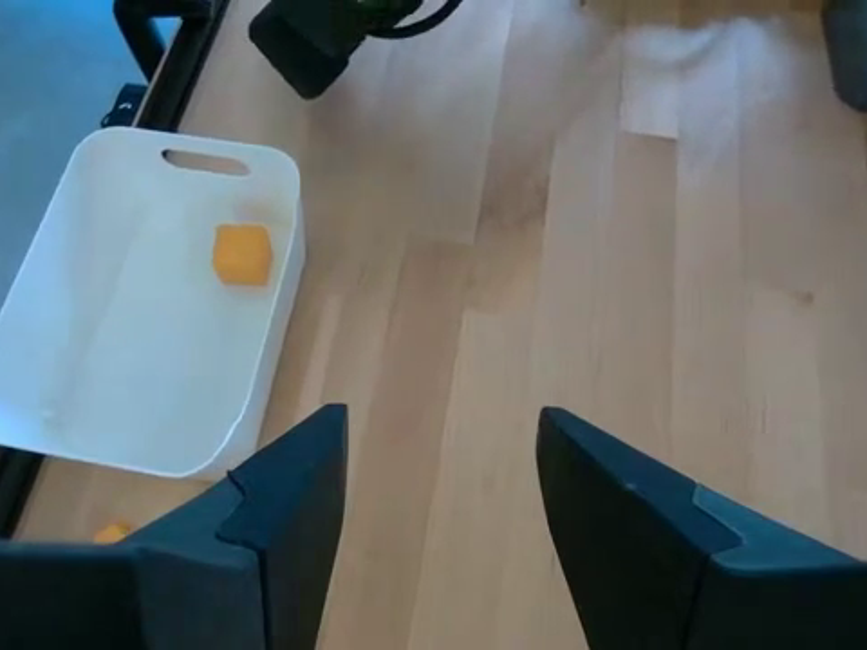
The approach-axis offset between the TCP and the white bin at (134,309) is 28.9 centimetres.
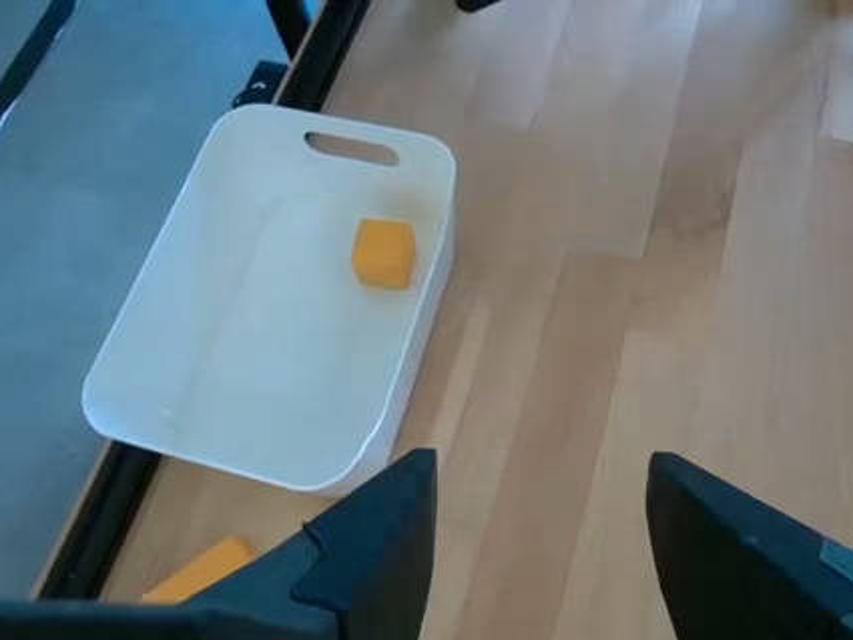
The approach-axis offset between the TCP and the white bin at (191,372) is 26.9 centimetres.
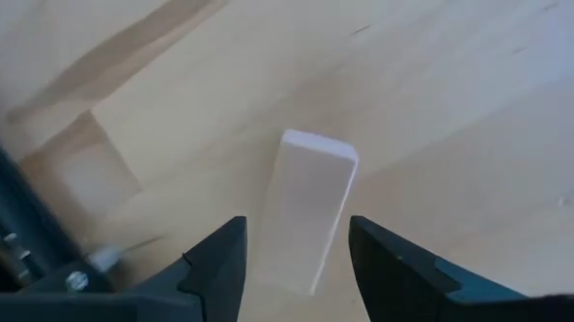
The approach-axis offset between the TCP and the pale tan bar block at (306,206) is 3.5 centimetres.
